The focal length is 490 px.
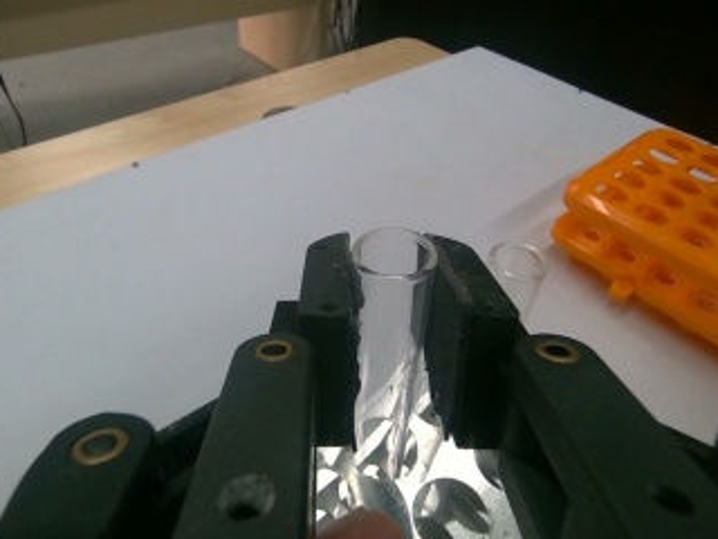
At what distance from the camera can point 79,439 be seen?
0.192 feet

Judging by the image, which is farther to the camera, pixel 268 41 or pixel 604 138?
pixel 268 41

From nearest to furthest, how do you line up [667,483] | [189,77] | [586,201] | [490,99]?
1. [667,483]
2. [586,201]
3. [490,99]
4. [189,77]

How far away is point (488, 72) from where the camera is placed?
0.49 metres

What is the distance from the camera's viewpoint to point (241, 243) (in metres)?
0.29

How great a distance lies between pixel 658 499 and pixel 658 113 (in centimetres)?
114.3

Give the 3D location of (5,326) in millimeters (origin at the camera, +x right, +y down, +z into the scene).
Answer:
(-173, 28, 228)

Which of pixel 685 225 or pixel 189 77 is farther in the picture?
pixel 189 77

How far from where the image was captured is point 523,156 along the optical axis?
0.39 meters

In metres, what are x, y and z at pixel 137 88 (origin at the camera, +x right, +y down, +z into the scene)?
(-0.836, -0.682, 1.793)

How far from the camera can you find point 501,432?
84mm

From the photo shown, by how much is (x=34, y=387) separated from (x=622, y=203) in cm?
30.3

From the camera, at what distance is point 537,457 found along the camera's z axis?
0.07 metres

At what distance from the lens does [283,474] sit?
52 millimetres

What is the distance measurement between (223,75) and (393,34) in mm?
883

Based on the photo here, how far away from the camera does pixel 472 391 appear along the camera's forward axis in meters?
0.08

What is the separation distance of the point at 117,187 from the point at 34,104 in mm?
1737

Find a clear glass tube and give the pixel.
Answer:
(391, 304)
